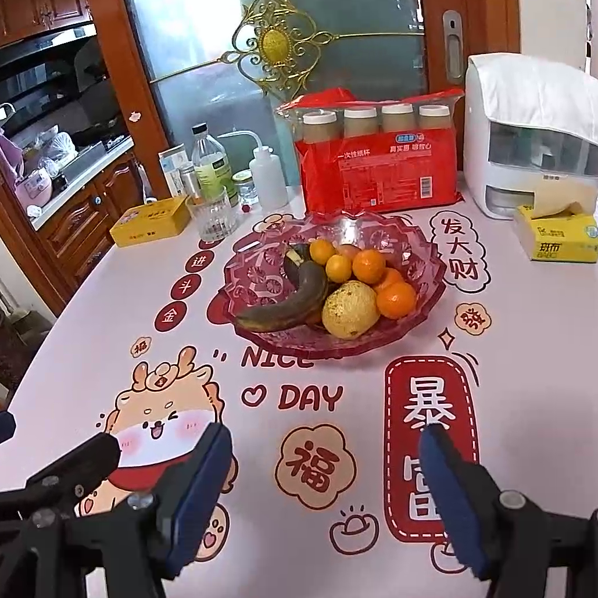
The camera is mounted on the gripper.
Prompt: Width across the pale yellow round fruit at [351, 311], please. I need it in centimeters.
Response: 6.8 cm

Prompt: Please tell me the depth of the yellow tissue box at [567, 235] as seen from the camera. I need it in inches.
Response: 17.4 in

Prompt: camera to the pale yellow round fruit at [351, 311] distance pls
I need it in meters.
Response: 0.387 m

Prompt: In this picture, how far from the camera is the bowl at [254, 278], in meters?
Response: 0.473 m

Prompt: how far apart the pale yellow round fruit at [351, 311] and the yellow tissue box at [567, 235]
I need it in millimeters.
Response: 375 mm

